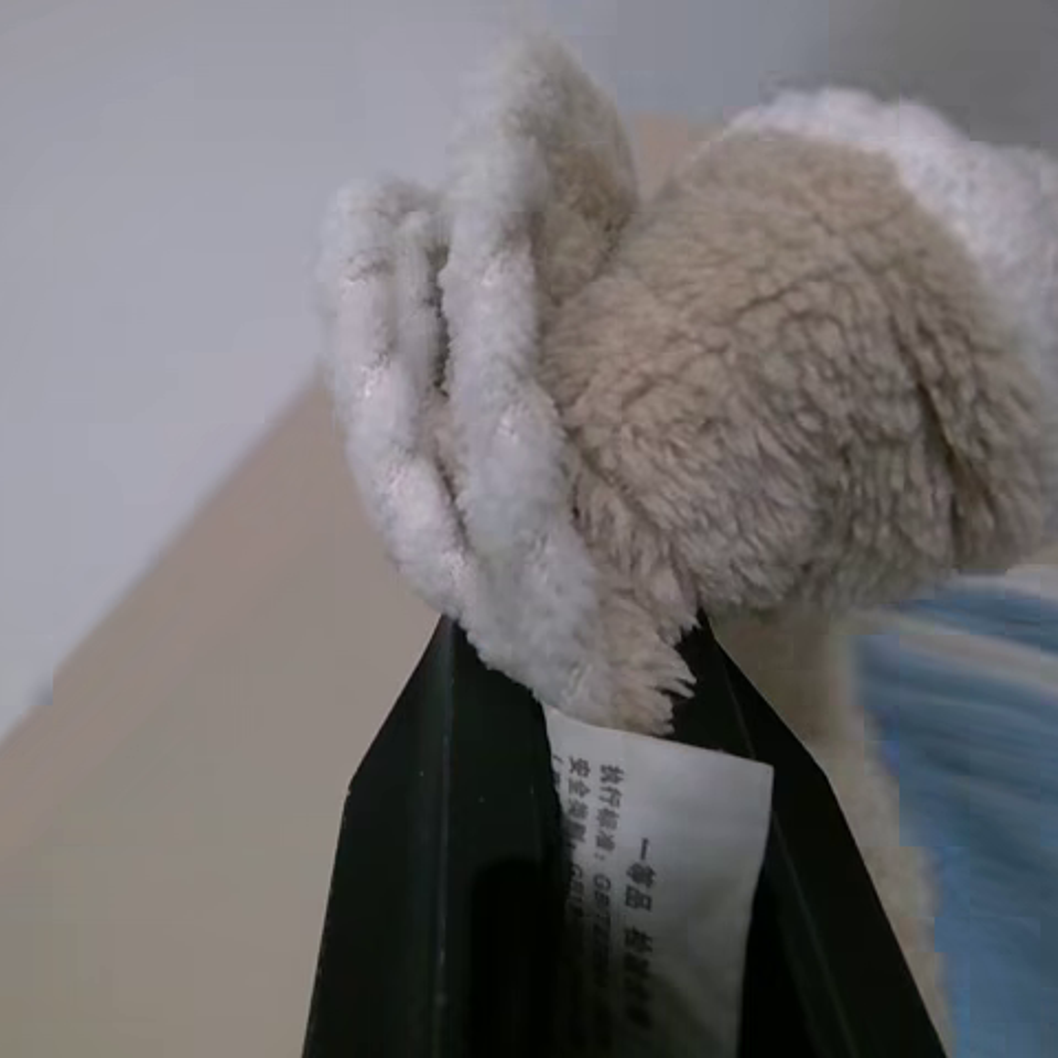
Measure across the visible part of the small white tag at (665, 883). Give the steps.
Physical size: about 1.3 cm
Endpoints: (571, 883), (757, 883)
Apparent size = 757 - 571 = 186 px
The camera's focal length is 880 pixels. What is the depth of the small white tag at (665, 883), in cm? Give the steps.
Distance from the camera = focal length * physical size / apparent size = 880 * 1.3 / 186 = 6.2 cm
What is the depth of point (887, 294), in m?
0.069
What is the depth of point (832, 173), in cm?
7.5
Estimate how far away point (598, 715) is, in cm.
6.5
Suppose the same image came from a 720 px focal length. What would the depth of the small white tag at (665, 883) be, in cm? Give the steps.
Distance from the camera = focal length * physical size / apparent size = 720 * 1.3 / 186 = 5.0 cm
